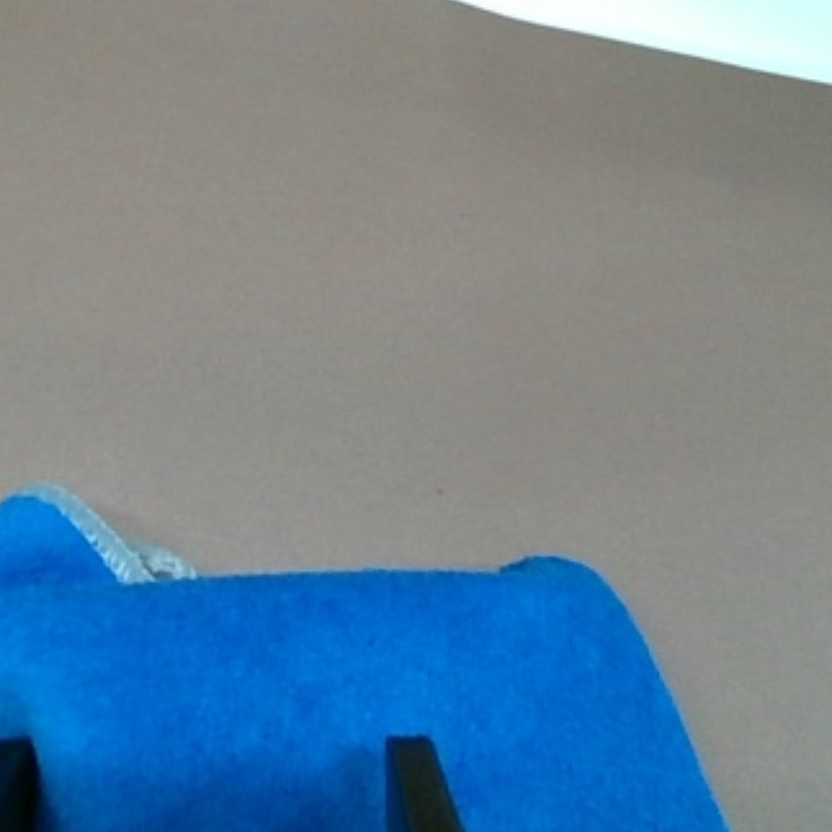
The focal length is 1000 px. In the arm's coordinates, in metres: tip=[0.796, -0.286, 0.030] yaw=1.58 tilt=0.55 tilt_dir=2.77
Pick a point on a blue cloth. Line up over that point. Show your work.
Blue cloth: at (207, 719)
Spot straight below the gripper: (213, 779)
Gap right in the image ≈ -0.002 m
Gap up in the image ≈ 0.008 m
Image right, in the arm's axes = (cos(yaw), sin(yaw)) = (cos(1.58), sin(1.58)) = (-0.009, 1.000)
Image up, in the arm's axes = (-sin(yaw), cos(yaw)) = (-1.000, -0.009)
Move = gap right × image right + gap up × image up = -0.002 × (-0.009, 1.000) + 0.008 × (-1.000, -0.009) = (-0.008, -0.002) m
New position = tip + move = (0.796, -0.286) + (-0.008, -0.002) = (0.788, -0.288) m
Length of the move = √((-0.008)² + (-0.002)²) = 0.008 m
Lined up already (within 0.02 m)? 0.008 < 0.02, so yes
